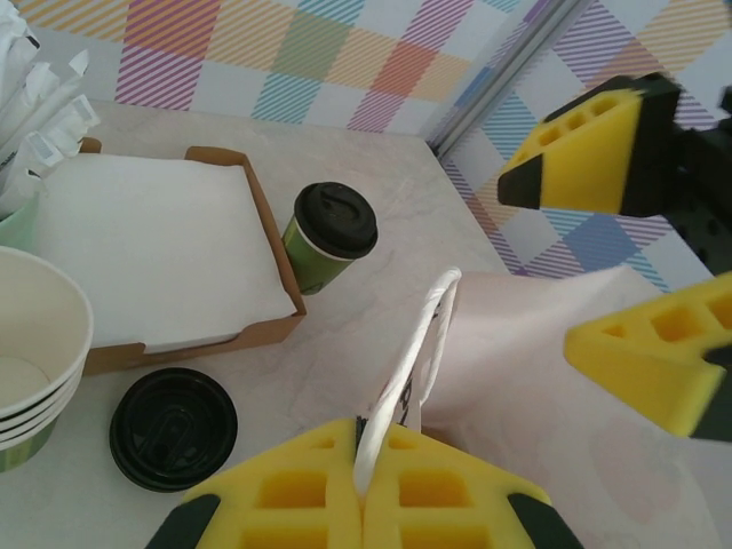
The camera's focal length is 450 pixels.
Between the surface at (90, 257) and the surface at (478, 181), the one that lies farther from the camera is the surface at (478, 181).
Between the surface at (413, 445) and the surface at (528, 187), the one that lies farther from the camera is the surface at (528, 187).
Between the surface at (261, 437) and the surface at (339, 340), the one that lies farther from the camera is the surface at (339, 340).
